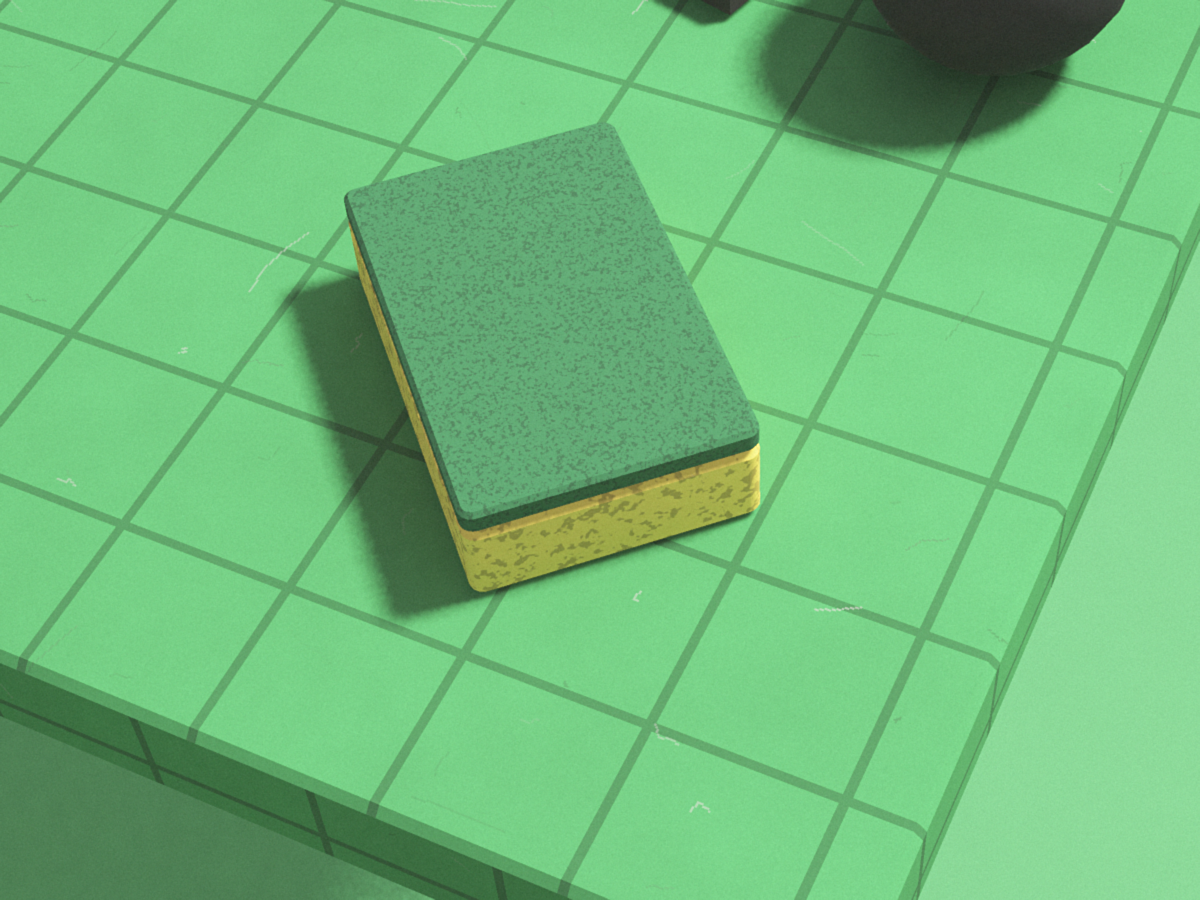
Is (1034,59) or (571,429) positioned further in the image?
(1034,59)

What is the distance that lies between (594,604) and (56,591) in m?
0.111

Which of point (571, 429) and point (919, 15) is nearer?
point (571, 429)

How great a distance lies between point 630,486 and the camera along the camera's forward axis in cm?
44.0

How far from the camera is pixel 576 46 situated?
55.2cm

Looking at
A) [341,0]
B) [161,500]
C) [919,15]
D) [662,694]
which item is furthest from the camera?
[341,0]

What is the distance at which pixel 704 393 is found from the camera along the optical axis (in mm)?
444

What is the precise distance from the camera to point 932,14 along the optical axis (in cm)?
50.2

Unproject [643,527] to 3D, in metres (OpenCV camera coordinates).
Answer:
(0.009, 0.016, 0.449)

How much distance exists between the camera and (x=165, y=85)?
0.552 m

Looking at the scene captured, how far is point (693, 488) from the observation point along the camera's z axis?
0.445m

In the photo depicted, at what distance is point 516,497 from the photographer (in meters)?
0.431

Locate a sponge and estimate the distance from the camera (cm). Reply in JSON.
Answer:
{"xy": [552, 356], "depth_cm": 45.3}

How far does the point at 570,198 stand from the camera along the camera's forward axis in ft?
1.576

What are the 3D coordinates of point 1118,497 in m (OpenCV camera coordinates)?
(0.370, 0.034, 1.584)

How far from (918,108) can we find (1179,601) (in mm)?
1063

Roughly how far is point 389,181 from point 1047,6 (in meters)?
0.151

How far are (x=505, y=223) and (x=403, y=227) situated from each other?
0.072 ft
